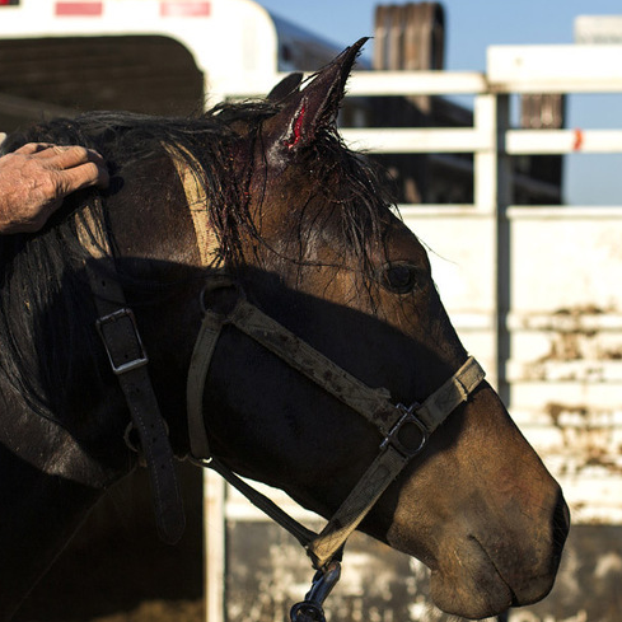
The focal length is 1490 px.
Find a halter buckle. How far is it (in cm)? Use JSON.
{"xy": [117, 341], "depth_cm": 153.2}
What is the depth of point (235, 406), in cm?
154.9
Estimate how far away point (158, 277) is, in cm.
155.2
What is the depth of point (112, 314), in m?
1.53
